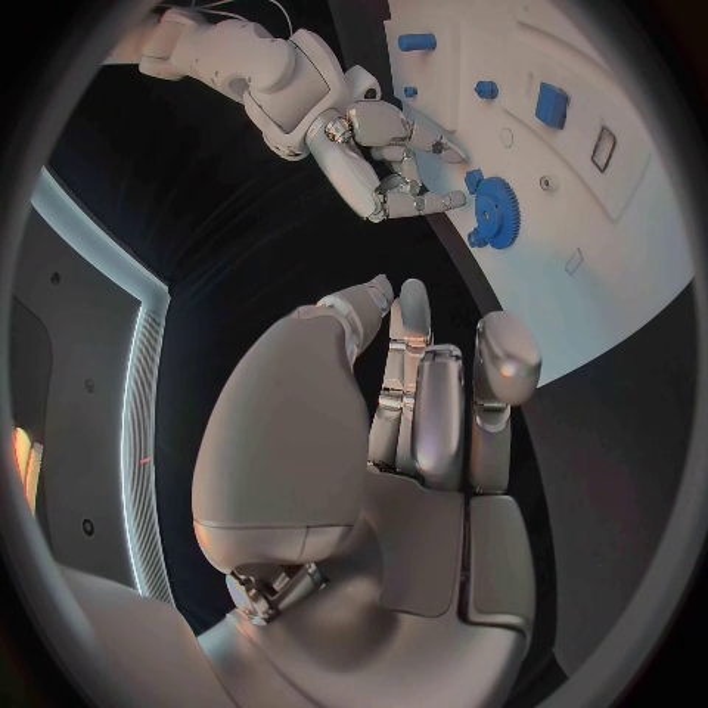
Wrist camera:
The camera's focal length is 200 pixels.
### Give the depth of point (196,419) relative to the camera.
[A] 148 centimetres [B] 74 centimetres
[B] 74 centimetres

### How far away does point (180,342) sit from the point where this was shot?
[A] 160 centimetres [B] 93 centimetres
[B] 93 centimetres

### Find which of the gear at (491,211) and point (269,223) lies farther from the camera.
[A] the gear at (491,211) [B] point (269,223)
[B] point (269,223)

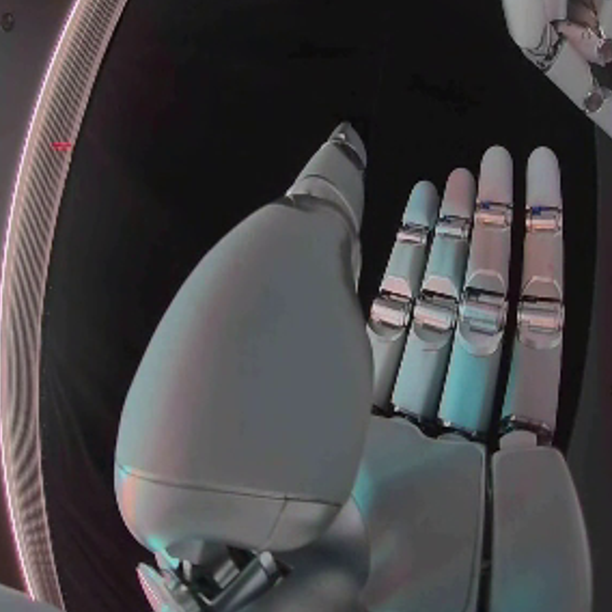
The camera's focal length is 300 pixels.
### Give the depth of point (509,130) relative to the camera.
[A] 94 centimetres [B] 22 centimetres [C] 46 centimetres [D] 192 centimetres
[C] 46 centimetres

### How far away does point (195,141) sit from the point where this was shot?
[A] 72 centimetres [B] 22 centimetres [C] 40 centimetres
[A] 72 centimetres

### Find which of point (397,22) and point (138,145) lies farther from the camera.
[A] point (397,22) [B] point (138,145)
[B] point (138,145)

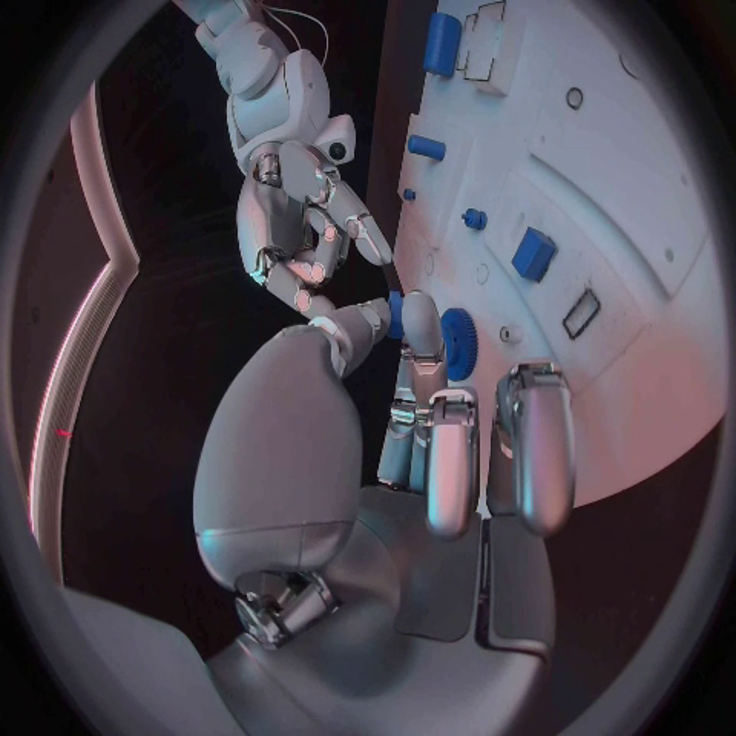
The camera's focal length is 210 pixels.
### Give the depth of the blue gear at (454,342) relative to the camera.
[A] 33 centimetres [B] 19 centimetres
[B] 19 centimetres

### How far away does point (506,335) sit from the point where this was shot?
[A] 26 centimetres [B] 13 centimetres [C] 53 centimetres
[B] 13 centimetres

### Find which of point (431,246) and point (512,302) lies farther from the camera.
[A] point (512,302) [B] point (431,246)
[B] point (431,246)

